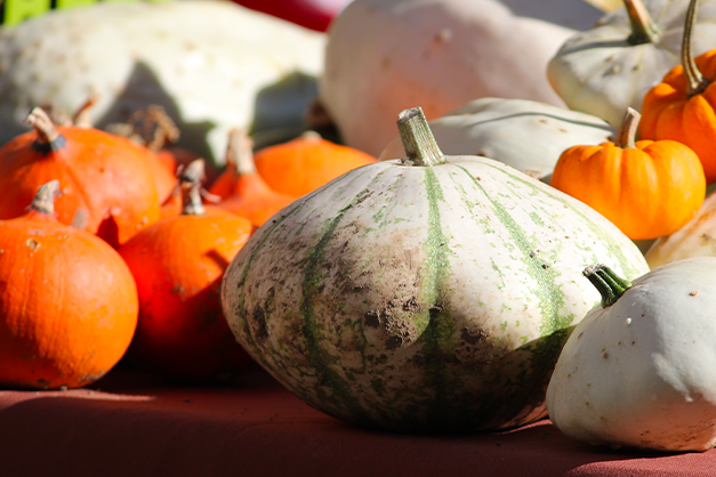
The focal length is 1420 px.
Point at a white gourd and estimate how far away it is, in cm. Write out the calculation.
Location: (441, 50)
Edge pixels: (320, 82), (598, 9)
Size in pixels = √((598 - 320)² + (82 - 9)²) = 287 px
Real size ≈ 24.3 cm
Distance = focal length · real size / size in pixels = 1420 · 24.3 / 287 = 120.2 cm
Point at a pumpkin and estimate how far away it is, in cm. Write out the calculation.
Location: (420, 290)
Edge pixels: (228, 317), (640, 259)
Size in pixels = √((640 - 228)² + (317 - 259)²) = 416 px
Real size ≈ 21.5 cm
Distance = focal length · real size / size in pixels = 1420 · 21.5 / 416 = 73.4 cm
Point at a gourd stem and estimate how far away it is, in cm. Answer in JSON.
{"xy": [689, 27], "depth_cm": 86.3}
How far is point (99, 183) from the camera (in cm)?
91.0
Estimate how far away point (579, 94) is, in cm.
93.7
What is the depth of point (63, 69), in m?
1.257
